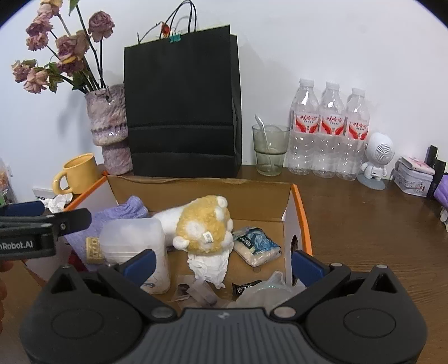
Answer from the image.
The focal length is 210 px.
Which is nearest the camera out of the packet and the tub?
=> The tub
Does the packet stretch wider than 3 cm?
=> Yep
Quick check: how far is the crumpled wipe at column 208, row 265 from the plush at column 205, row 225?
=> Approximately 5.2 cm
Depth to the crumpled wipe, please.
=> Approximately 23.0 cm
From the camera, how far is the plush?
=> Approximately 20.9 cm
